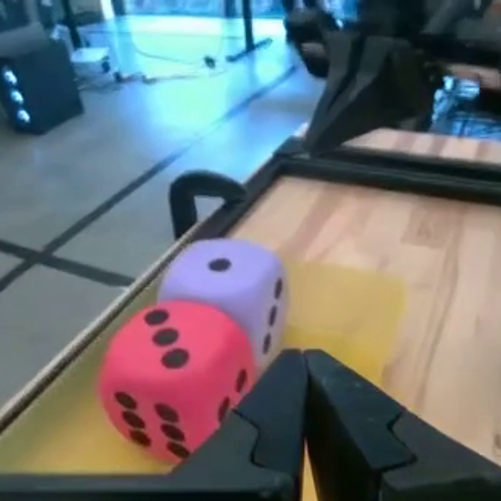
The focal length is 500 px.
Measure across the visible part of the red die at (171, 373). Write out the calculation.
True size ≈ 10.1 cm
Endpoints: (123, 433), (222, 312)
Size in pixels = √((222 - 123)² + (433 - 312)²) = 156 px
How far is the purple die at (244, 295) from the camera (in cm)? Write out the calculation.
True size ≈ 9.4 cm
Endpoints: (181, 253), (283, 321)
Size in pixels = √((283 - 181)² + (321 - 253)²) = 123 px
Depth = focal length · true size / size in pixels = 500 · 9.4 / 123 = 38.2 cm
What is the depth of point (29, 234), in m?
2.31
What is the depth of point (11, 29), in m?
3.46
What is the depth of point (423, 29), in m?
0.30
